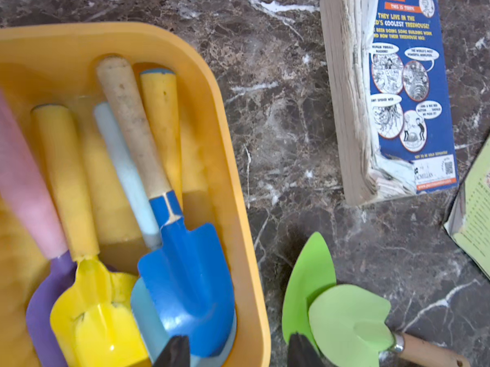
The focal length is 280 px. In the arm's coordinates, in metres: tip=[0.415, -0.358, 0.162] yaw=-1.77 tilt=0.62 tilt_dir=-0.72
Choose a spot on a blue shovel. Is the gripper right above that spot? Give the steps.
Blue shovel: pixel (186, 275)
Spot straight below the gripper: (190, 278)
Error right in the image ≈ -0.002 m
Error up in the image ≈ 0.002 m
Image right, in the arm's axes = (cos(yaw), sin(yaw)) = (cos(-1.77), sin(-1.77)) = (-0.198, -0.980)
Image up, in the arm's axes = (-sin(yaw), cos(yaw)) = (0.980, -0.198)
Move = error right × image right + error up × image up = -0.002 × (-0.198, -0.980) + 0.002 × (0.980, -0.198) = (0.002, 0.002) m
New position = tip + move = (0.415, -0.358) + (0.002, 0.002) = (0.417, -0.356) m
Distance to move = √(0.002² + 0.002²) = 0.003 m
Lined up (within 0.02 m)? 0.003 < 0.02, so yes
